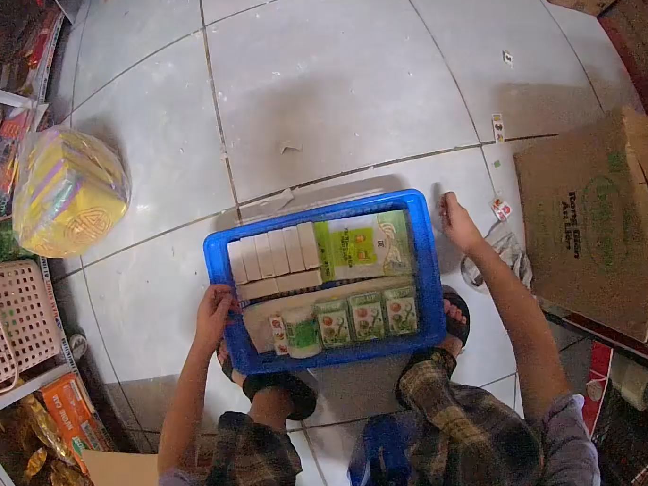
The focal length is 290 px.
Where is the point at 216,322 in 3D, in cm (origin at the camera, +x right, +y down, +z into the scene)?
(-16.4, 12.0, 40.8)

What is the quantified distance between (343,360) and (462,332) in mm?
231

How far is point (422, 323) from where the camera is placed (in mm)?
459

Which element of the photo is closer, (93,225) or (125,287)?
(93,225)

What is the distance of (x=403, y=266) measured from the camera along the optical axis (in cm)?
46.3

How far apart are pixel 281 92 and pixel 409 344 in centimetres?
53.9

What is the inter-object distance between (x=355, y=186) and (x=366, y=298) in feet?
0.67

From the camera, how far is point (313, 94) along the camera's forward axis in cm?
52.5

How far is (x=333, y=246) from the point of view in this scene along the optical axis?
50.3cm

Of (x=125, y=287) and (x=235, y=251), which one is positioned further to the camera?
(x=125, y=287)

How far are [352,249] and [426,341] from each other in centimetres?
20.7

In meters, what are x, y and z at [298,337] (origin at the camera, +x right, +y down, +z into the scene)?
(-0.043, 0.165, 0.483)

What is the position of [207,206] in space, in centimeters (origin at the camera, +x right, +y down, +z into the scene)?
(-23.6, -7.7, 55.4)

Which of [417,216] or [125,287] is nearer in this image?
[417,216]

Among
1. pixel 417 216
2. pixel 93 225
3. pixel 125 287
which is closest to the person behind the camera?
pixel 417 216

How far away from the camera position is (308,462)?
0.55 meters

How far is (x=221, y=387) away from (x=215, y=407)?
2.23 inches

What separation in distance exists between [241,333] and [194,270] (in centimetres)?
17.7

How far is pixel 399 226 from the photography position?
1.504 feet

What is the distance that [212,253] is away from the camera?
47.2cm

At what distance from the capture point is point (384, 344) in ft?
1.56

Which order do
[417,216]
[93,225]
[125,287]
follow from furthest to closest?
[125,287], [93,225], [417,216]

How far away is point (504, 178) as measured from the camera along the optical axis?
495 millimetres
